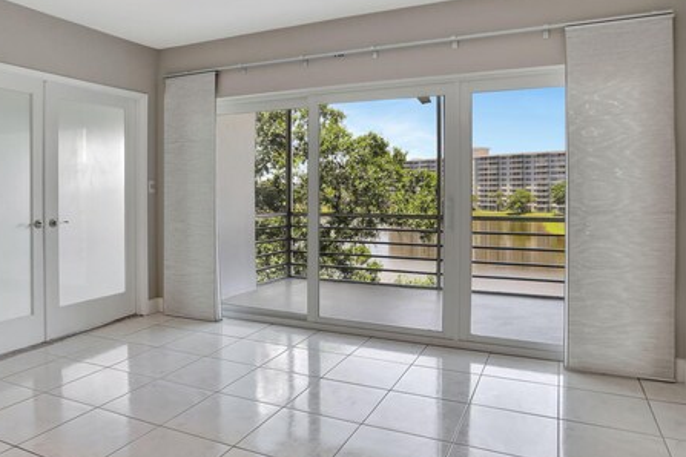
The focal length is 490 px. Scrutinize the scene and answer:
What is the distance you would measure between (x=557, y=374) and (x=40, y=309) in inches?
150

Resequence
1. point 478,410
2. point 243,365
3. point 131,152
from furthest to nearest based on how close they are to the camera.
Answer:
point 131,152, point 243,365, point 478,410

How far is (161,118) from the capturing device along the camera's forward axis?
4.66 meters

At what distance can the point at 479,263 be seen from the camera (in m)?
3.60

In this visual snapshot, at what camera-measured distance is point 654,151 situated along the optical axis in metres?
2.92

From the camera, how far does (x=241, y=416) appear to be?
2.68m

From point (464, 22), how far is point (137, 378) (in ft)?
10.7

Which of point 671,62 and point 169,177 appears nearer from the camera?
point 671,62

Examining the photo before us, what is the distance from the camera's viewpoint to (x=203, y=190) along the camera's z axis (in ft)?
14.5

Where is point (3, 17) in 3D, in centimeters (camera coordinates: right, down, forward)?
(-240, -150, 336)

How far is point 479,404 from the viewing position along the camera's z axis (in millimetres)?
2799

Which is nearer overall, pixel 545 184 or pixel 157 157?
pixel 545 184

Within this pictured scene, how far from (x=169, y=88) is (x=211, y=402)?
3.00 m

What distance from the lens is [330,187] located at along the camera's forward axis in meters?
4.36

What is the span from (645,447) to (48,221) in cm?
416

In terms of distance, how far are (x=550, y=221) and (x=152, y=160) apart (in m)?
3.57

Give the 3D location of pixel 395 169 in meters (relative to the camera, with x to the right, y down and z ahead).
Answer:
(0.47, -0.53, 4.30)

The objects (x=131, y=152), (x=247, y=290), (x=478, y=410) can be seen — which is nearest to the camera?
(x=478, y=410)

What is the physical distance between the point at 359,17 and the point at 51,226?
2.94 m

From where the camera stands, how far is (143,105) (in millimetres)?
4536

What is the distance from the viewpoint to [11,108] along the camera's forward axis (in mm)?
3533

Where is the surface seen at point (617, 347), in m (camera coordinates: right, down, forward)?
(1.74, 0.74, 3.13)

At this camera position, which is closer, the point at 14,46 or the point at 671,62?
the point at 671,62
